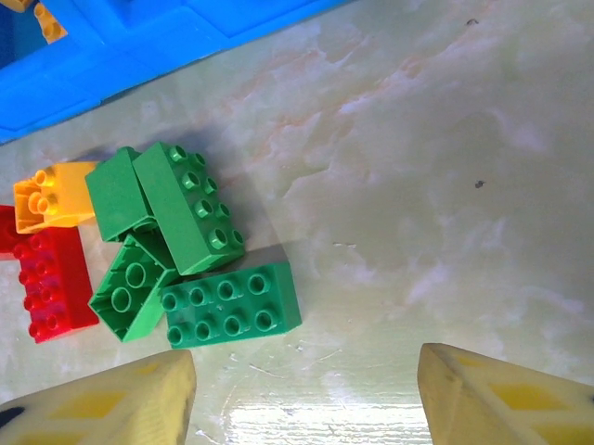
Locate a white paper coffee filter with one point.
White paper coffee filter not visible
